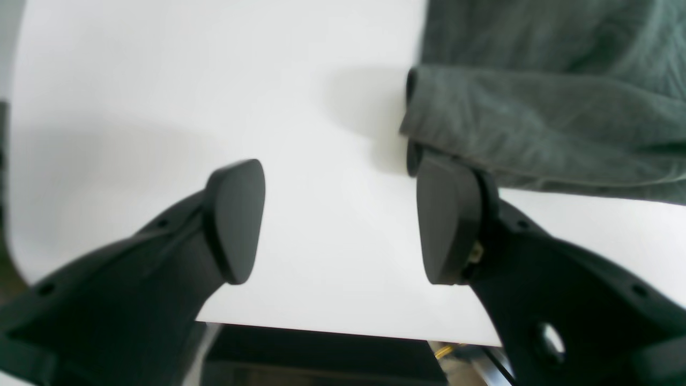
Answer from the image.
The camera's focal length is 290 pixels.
What's the depth of point column 521, row 234 in this frame?
(A) 0.245m
(B) 0.130m
(C) 0.069m
=> C
how far away is point column 621, row 251 from the camera in this shot
(A) 0.130m
(B) 0.208m
=> B
At what distance from the camera does point column 446, row 300 appear?
(A) 0.066m
(B) 0.361m
(C) 0.117m
(D) 0.205m
=> D
